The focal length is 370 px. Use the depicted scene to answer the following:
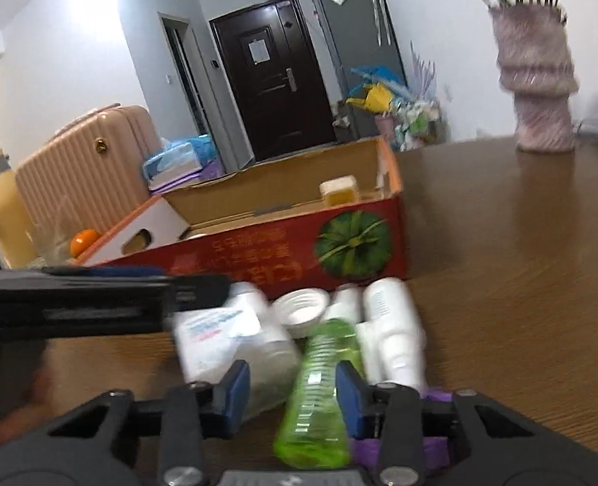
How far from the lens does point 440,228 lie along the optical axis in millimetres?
337

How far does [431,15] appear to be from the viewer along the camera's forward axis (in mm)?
1475

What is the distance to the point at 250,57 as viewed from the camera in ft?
13.893

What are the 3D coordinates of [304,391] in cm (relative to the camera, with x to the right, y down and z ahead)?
(0.3, 7.1, 16.7)

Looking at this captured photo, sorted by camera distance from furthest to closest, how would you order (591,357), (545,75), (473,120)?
1. (473,120)
2. (545,75)
3. (591,357)

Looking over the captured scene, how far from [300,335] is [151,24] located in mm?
3511

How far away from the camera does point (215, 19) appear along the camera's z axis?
13.209ft

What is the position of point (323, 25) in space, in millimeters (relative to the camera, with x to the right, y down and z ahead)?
(197, -1758, 2592)

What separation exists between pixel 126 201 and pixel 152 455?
0.519 metres

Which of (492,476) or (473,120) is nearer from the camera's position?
(492,476)

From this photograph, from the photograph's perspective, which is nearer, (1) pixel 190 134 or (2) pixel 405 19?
(2) pixel 405 19

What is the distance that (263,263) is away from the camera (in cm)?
28.5

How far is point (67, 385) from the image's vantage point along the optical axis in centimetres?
26.6

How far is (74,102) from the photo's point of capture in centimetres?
252.7

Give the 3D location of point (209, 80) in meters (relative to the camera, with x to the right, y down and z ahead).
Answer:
(-1.032, -1.933, 3.947)

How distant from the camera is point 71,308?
0.119 meters

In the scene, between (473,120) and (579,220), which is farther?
(473,120)

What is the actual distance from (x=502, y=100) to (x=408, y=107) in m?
0.903

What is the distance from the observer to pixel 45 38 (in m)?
2.278

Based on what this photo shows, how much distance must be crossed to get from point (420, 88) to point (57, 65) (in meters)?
2.905

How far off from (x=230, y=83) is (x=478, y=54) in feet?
12.732

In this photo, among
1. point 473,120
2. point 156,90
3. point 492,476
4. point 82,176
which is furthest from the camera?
point 156,90

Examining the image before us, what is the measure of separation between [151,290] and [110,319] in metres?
0.020
